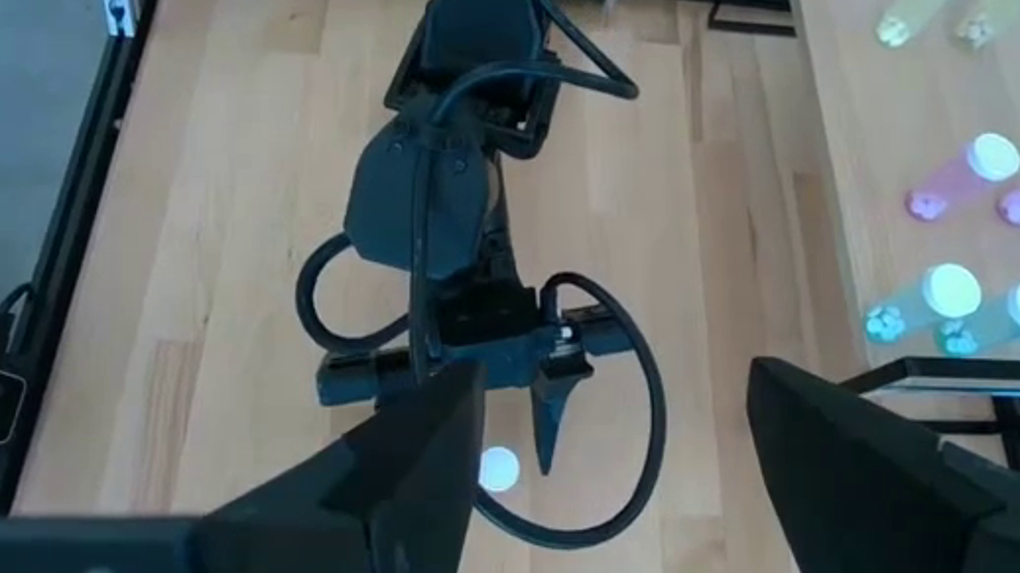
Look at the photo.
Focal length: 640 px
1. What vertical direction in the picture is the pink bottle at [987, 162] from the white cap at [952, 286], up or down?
up
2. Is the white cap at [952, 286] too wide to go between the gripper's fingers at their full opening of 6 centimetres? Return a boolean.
false
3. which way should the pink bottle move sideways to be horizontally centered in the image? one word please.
left
